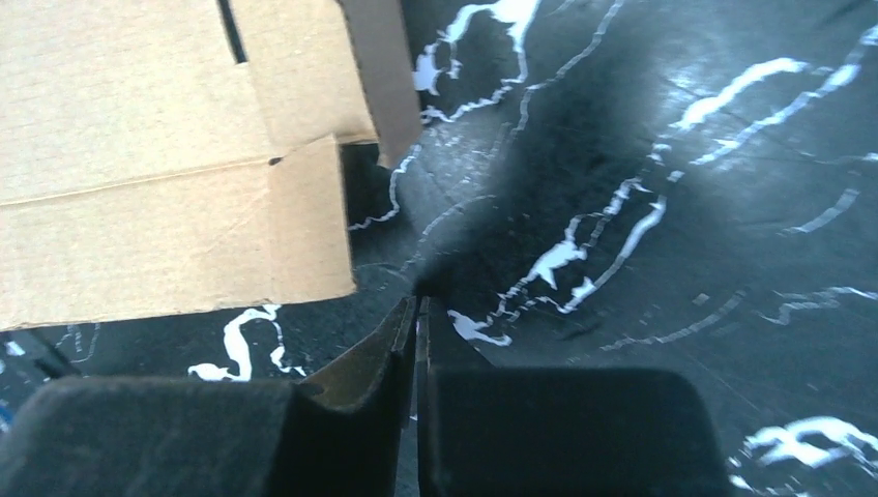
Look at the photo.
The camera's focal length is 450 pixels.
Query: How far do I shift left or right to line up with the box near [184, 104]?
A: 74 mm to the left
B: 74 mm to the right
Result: A
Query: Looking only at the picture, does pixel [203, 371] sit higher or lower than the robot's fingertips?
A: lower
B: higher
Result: A
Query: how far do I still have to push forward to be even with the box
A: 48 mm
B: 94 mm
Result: A
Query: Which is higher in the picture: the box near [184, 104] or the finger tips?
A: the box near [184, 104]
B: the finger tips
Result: A
